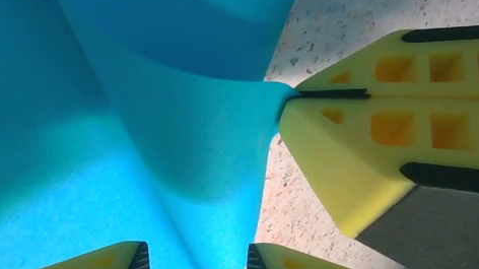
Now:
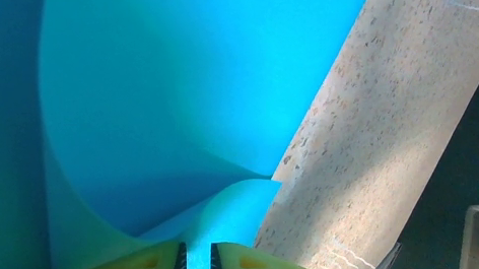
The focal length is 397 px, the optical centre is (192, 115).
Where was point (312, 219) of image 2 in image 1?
hidden
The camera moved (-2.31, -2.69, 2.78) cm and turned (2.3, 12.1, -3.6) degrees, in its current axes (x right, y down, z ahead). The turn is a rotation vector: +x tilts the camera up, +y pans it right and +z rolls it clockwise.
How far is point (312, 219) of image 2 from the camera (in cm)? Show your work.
Match in image 1: hidden, so can't triangulate
Depth ≈ 17.9 cm
